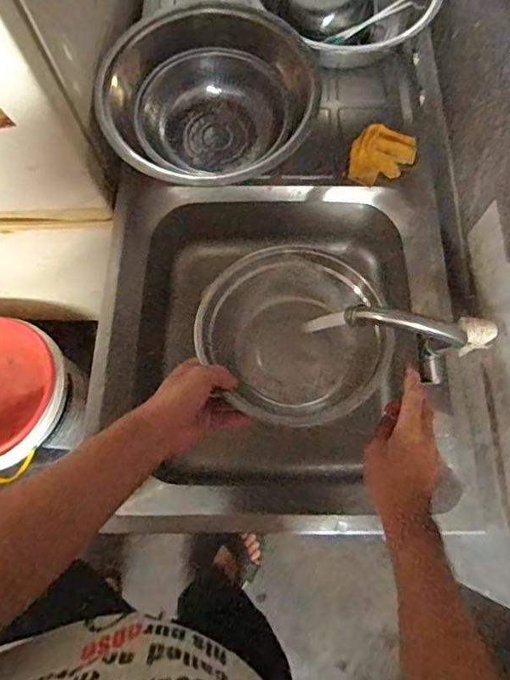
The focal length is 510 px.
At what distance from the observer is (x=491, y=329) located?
638mm

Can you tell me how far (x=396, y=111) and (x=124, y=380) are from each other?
0.64 meters

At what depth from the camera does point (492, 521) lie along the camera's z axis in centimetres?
70.3

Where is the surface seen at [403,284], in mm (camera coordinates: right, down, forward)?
(234, -95, 797)

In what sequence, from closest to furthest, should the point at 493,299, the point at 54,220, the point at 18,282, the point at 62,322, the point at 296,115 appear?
the point at 493,299 → the point at 296,115 → the point at 54,220 → the point at 18,282 → the point at 62,322

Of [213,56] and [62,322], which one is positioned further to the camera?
[62,322]

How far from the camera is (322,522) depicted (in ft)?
2.24

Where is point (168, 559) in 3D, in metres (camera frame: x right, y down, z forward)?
(-0.218, 0.534, 1.446)

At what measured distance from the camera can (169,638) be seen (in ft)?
1.35

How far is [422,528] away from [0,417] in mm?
1104

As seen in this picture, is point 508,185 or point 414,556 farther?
point 508,185

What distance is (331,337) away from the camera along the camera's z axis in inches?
26.81

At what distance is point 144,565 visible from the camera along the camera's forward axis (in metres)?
1.44

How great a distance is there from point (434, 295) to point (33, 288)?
1.03 meters

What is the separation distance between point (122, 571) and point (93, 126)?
1128mm

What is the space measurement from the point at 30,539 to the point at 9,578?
27mm

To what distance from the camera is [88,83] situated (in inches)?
28.18

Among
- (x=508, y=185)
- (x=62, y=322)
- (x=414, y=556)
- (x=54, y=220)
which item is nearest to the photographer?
(x=414, y=556)

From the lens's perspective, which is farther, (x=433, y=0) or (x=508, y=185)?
(x=433, y=0)

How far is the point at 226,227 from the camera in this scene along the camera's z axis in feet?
3.01

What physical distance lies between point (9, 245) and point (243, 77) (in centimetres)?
73.1

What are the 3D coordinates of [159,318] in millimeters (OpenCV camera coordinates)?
(-163, -48, 896)

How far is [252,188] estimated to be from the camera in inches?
32.11
